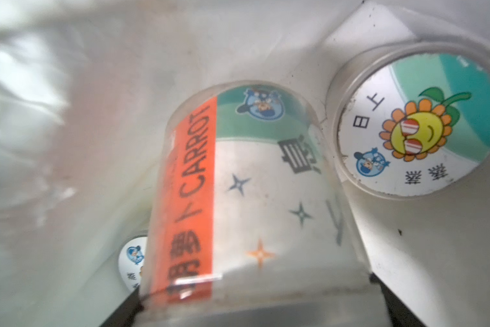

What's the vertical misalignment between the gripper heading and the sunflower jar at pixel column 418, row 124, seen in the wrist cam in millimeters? That's 56 millimeters up, gripper frame.
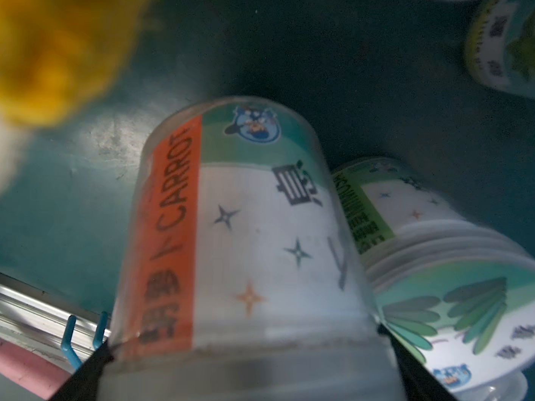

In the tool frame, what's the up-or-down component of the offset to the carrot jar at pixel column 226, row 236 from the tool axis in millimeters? Move 51 millimeters up.
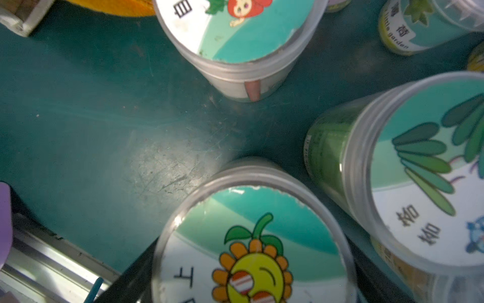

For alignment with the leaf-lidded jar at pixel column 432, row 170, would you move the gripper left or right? Easy: right.
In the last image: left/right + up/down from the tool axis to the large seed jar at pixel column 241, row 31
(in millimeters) Move 5 millimeters to the left and 96 millimeters up to align with the large seed jar at pixel column 241, row 31.
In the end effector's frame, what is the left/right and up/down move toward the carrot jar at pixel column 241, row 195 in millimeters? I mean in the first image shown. Correction is 7 millimeters to the left and 50 millimeters up.
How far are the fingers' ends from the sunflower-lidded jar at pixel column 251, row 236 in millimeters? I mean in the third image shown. Around 39 millimeters to the sunflower-lidded jar at pixel column 251, row 236.
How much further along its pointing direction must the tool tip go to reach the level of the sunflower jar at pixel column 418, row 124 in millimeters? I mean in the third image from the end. Around 49 millimeters to go.
